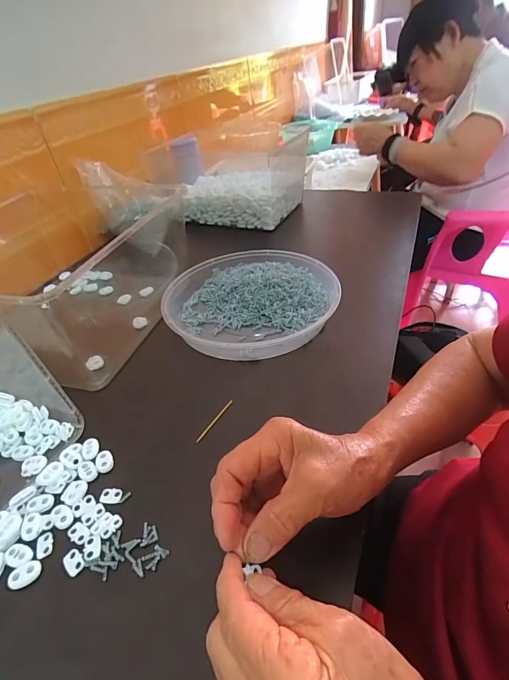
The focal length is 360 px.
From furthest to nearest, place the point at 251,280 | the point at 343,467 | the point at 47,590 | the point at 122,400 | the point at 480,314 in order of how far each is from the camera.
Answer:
the point at 480,314
the point at 251,280
the point at 122,400
the point at 47,590
the point at 343,467

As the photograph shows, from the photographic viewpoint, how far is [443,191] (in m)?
1.074

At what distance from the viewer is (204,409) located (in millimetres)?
380

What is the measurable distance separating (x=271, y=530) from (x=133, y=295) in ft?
1.487

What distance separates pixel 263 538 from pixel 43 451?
25.3 centimetres

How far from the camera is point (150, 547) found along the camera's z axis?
0.919 feet

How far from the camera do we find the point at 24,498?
31.7 centimetres

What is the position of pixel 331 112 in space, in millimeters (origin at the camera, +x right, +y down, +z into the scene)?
(401, -1176, 1872)

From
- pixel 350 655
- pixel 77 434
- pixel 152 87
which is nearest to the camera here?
pixel 350 655

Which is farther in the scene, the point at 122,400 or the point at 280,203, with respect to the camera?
the point at 280,203

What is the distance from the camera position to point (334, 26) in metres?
2.225

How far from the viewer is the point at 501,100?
914mm

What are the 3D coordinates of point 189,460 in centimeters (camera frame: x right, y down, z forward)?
(-6.0, 11.2, 33.8)

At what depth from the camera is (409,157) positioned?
3.206ft

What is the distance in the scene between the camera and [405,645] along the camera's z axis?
30.5 centimetres

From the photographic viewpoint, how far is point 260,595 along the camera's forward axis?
0.198 m

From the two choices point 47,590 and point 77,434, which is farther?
point 77,434

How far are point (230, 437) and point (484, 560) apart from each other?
21.8 cm

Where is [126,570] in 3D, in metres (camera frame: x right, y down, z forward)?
(-0.096, 0.172, 0.270)

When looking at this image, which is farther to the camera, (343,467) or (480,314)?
(480,314)

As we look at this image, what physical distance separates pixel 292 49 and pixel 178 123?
3.599ft

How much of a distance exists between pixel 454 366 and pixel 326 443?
16.8 centimetres

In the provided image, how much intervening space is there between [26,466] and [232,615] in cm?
26.2
